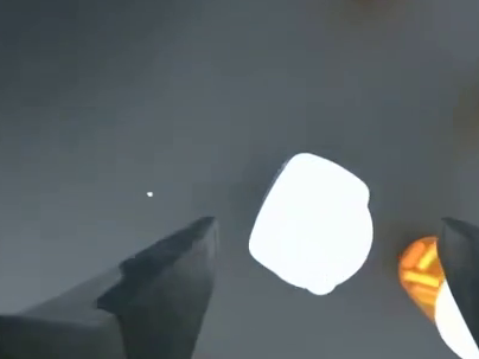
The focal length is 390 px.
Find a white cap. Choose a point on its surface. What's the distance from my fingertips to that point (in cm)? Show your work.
Where the fingertips would meet: pixel (325, 239), depth ≈ 11.0 cm
White cap: pixel (311, 222), depth ≈ 12.0 cm
Ahead = object depth − fingertip depth = 12.0 − 11.0 = 1.0 cm
Right of the fingertips ≈ -0.3 cm
Down from the fingertips ≈ -0.3 cm
Total distance = √(ahead² + right² + down²) = √(1.0² + (-0.3)² + (-0.3)²) = 1.1 cm
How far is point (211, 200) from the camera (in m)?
0.205
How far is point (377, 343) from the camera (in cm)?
21.0
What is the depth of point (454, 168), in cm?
21.1
